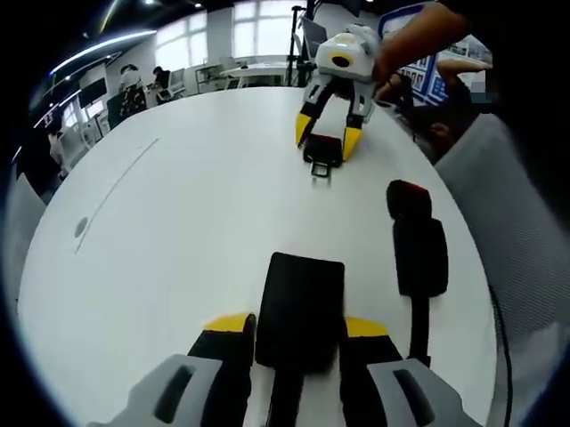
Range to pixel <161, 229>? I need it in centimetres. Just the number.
16.6
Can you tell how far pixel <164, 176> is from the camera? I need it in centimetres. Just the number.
22.0
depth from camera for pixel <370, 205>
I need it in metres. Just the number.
0.197
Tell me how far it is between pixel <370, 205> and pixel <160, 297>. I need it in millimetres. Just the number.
228
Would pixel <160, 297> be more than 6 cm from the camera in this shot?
yep
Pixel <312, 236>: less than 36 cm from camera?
yep
